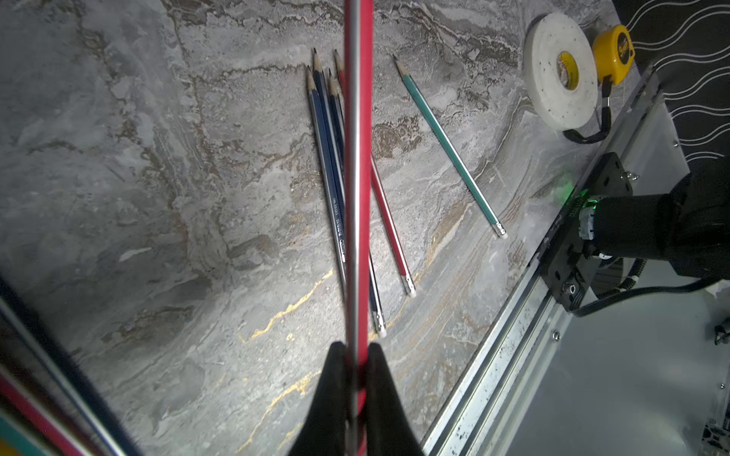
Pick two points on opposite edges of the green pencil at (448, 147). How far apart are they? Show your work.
True span ≈ 18.1 cm
Edge pixels: (394, 58), (504, 237)
Apparent span = √((504 − 394)² + (237 − 58)²) = 210 px
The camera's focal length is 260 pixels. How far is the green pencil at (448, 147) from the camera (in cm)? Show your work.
Distance from the camera = focal length × true span / apparent span = 260 × 18.1 / 210 = 22.4 cm
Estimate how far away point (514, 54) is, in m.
0.266
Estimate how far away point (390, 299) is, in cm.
20.0
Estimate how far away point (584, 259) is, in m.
0.283
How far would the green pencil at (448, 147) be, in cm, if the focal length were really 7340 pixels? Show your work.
Distance from the camera = focal length × true span / apparent span = 7340 × 18.1 / 210 = 632.6 cm
